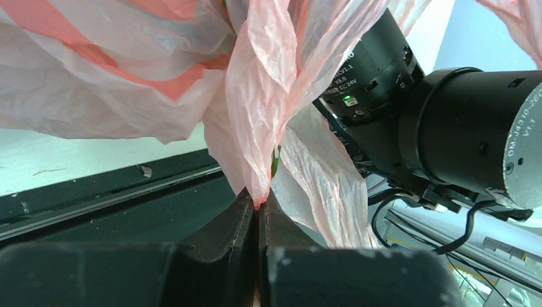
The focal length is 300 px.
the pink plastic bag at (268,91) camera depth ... 4.2 inches
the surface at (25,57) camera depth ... 6.0 inches
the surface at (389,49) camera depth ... 5.9 inches
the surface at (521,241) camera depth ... 27.8 inches
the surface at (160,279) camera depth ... 1.2 inches
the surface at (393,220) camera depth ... 33.2 inches
